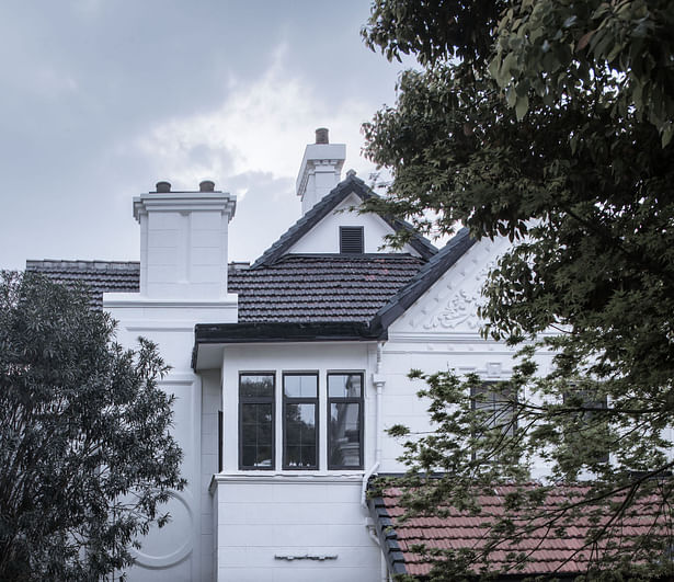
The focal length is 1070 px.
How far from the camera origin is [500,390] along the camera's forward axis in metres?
9.74

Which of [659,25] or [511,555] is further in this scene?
[511,555]

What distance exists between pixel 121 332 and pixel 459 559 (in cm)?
1042

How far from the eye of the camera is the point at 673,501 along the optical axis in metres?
9.91

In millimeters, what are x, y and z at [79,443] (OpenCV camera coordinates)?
(-3794, 2244, 15812)

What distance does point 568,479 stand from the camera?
9.66 metres

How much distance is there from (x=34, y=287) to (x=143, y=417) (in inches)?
95.5

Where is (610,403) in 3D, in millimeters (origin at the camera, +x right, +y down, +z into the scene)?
(2706, 1115, 10602)

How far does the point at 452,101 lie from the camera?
9.97 meters

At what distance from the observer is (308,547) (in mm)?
16453

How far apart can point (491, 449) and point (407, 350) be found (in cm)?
742

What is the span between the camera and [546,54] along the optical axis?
210 inches

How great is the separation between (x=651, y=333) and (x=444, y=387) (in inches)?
85.2

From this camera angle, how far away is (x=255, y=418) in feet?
55.7

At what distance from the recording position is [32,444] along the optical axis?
14625 mm

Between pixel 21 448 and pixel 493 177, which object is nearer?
pixel 493 177

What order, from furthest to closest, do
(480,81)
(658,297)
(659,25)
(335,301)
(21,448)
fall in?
(335,301)
(21,448)
(480,81)
(658,297)
(659,25)

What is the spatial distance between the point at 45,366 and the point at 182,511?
4473 mm

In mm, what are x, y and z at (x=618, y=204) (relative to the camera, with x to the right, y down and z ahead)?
(2288, -703, 8719)

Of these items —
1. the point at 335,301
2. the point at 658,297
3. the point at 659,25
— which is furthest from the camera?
the point at 335,301

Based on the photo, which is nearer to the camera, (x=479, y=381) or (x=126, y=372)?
(x=479, y=381)

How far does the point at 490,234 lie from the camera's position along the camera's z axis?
9.02 metres

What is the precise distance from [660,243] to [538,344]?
2.05m
